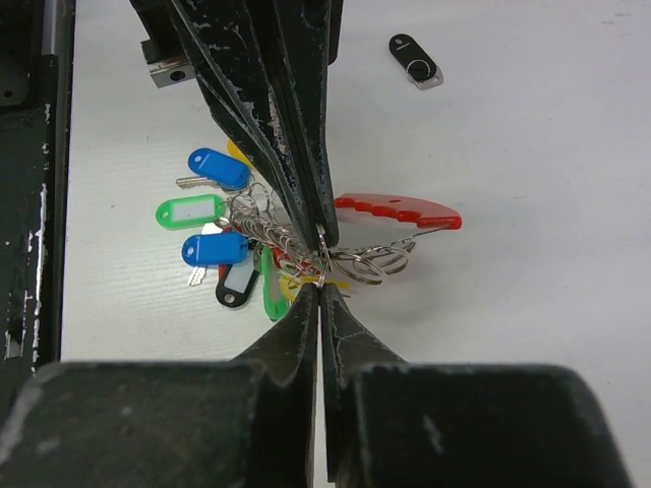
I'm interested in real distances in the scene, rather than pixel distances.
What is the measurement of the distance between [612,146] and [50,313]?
418 millimetres

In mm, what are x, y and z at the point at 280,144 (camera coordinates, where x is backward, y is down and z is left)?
(-127, -32, 14)

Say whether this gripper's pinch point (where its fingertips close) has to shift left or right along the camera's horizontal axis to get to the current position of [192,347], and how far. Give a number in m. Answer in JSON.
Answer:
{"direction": "left", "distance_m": 0.084}

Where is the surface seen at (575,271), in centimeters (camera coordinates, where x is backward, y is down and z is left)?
(-26.8, 1.8, -17.0)

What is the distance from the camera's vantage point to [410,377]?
0.111 ft

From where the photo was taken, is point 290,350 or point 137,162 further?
point 137,162

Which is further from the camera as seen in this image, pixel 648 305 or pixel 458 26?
pixel 458 26

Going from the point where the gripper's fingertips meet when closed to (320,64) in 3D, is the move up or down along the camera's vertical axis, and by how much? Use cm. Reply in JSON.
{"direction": "up", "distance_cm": 7.1}

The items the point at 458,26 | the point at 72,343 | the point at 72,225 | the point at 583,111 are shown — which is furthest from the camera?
the point at 458,26

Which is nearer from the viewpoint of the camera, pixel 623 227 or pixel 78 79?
pixel 623 227

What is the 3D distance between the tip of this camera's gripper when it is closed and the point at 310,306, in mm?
35

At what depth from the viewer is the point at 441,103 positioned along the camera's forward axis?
30.6 centimetres

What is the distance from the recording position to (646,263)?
0.270 meters

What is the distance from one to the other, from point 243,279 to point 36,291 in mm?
141

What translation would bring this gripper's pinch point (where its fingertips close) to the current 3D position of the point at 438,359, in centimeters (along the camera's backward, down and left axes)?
(-10.3, 5.6, -7.4)

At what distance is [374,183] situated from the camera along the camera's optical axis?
28.7 cm

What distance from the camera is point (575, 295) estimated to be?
264 mm

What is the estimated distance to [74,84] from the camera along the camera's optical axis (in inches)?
12.31

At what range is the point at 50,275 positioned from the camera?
10.60 inches

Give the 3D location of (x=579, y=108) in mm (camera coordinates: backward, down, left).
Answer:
(-304, -106, -197)

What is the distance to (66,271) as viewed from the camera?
0.270 metres

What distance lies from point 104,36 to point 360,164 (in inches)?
9.49

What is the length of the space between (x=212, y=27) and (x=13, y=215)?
0.859ft

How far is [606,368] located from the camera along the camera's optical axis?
9.86 inches

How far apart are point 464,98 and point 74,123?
302 millimetres

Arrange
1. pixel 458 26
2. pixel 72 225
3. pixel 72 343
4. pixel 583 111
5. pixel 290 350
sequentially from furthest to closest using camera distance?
1. pixel 458 26
2. pixel 583 111
3. pixel 72 225
4. pixel 72 343
5. pixel 290 350

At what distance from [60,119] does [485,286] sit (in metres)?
0.337
